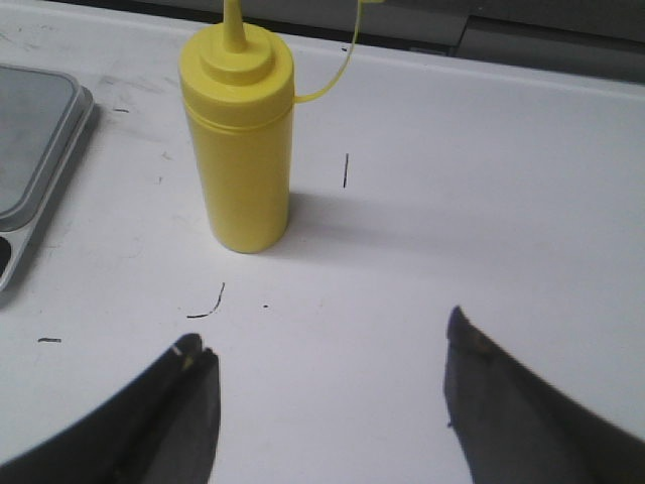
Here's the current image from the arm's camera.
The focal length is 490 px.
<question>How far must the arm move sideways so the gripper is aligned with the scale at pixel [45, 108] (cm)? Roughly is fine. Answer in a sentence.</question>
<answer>The sideways correction needed to align the end effector with the scale at pixel [45, 108] is 22 centimeters to the left.</answer>
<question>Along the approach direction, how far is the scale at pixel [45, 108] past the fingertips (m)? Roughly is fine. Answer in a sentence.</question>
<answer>Ignoring sideways offset, the scale at pixel [45, 108] is ahead of the fingertips along the gripper's axis by 0.30 meters.</answer>
